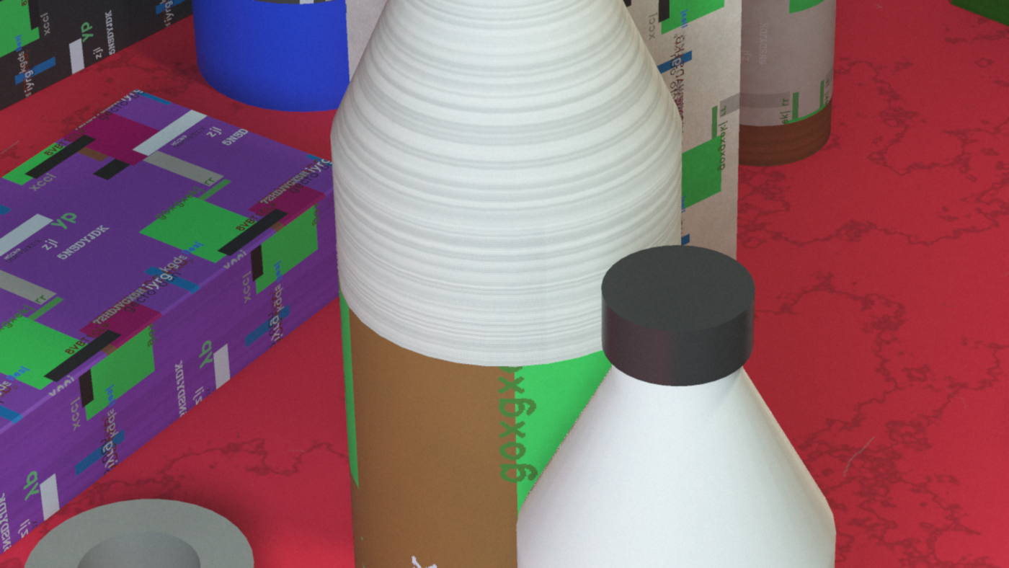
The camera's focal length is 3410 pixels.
(1) From the camera, how far is the spot at (554, 528) in meters? Reply in plain English.
Solution: The depth of the spot at (554, 528) is 0.683 m.
(2) From the camera, how far is the spot at (746, 233) in meters? Reply in plain English.
Solution: The depth of the spot at (746, 233) is 1.038 m.
(3) From the camera, how far is the spot at (259, 163) in meters? Reply in plain English.
Solution: The depth of the spot at (259, 163) is 1.005 m.
(4) From the camera, how far is the spot at (234, 307) in meters? Reply in plain English.
Solution: The depth of the spot at (234, 307) is 0.970 m.
(5) From the camera, how far is the spot at (656, 520) in meters? Reply in plain English.
Solution: The depth of the spot at (656, 520) is 0.669 m.
